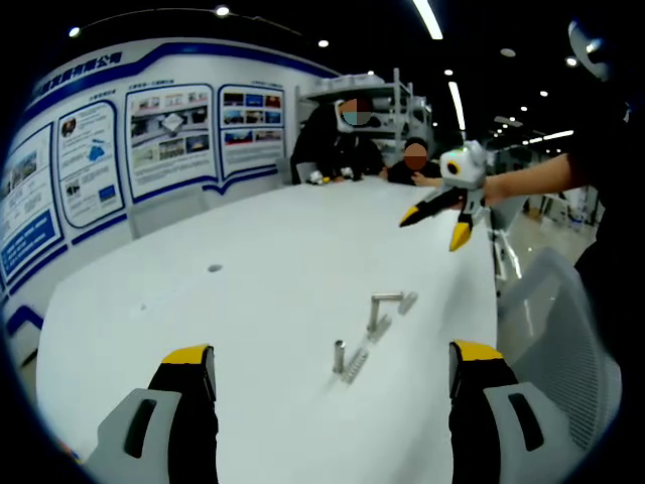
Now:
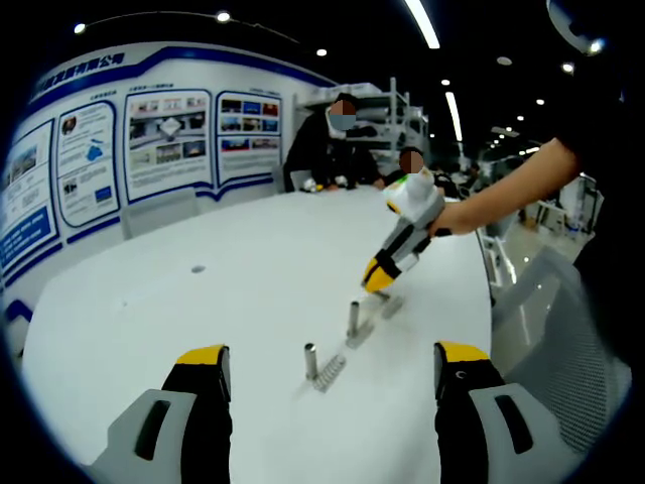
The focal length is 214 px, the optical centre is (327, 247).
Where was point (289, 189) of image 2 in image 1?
[296, 181]
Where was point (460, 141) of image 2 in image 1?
[463, 130]
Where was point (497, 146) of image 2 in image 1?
[500, 136]
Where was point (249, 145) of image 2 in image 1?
[252, 138]
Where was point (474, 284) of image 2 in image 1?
[481, 280]
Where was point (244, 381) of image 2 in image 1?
[275, 378]
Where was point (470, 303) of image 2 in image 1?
[477, 297]
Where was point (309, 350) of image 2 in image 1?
[339, 346]
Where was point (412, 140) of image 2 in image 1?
[416, 130]
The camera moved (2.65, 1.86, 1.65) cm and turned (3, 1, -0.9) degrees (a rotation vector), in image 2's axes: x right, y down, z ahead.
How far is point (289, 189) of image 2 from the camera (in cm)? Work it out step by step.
Same point in image 1: (296, 181)
Lens distortion: small
Corrected for the turn = (296, 181) rotated by (-3, -1, 0.9) degrees = (294, 192)
Parallax in x = 294 - 289 = 5 px, too small to triangulate
Depth ≈ 153.9 cm
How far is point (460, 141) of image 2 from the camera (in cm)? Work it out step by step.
Same point in image 1: (463, 130)
Lens distortion: too large to triangulate
Depth ≈ 404.8 cm
